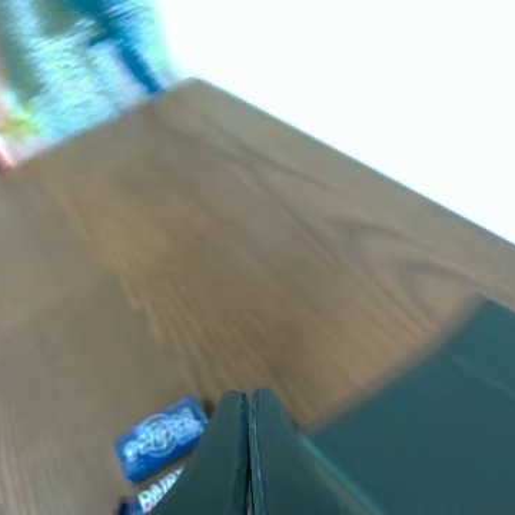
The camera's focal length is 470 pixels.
the blue packet located at (162, 438) span (meters): 0.08
true width of the blue packet located at (162, 438) (meters): 0.04
depth at the blue packet located at (162, 438) (meters): 0.38
